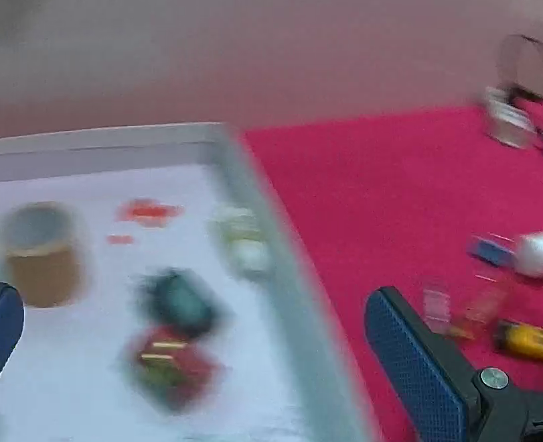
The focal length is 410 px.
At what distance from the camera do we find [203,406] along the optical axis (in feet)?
0.663

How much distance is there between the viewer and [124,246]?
0.279m

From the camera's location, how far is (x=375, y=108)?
0.483 meters

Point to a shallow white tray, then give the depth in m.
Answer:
(286, 249), 0.251 m

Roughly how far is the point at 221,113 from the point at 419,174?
212 mm

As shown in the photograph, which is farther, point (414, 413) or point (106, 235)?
point (106, 235)

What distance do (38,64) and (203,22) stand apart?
0.155m

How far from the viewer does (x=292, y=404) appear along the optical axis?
0.691 ft

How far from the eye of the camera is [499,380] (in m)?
0.076

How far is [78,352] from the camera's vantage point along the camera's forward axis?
0.691ft

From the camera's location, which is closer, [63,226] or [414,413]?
[414,413]

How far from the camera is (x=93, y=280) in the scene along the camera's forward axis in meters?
0.251

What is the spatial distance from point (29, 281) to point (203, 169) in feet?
0.629

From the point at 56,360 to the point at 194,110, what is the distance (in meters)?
0.273

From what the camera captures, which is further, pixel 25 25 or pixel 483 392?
pixel 25 25

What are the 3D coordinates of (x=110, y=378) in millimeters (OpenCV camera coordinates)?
(-84, 89, 203)

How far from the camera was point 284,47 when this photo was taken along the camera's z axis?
389 mm

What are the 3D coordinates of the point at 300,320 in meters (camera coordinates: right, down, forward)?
(0.017, 0.056, 0.229)
